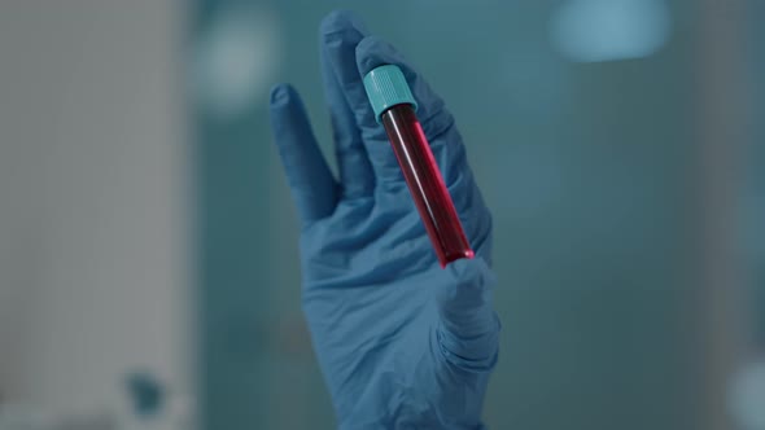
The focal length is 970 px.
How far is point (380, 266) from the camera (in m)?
0.492
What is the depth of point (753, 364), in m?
0.548
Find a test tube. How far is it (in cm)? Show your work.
Position in the image: (416, 161)
Opposite edges: (377, 67), (455, 259)
Size in pixels = √((455 - 377)² + (259 - 67)²) = 207 px
True size ≈ 8.5 cm
Distance from the camera = focal length · true size / size in pixels = 970 · 8.5 / 207 = 39.8 cm
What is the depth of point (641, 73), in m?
0.585
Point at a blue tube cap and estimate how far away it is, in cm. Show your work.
Position in the image: (388, 90)
Opposite edges: (370, 71), (415, 109)
Size in pixels = √((415 - 370)² + (109 - 71)²) = 59 px
True size ≈ 2.5 cm
Distance from the camera = focal length · true size / size in pixels = 970 · 2.5 / 59 = 41.1 cm
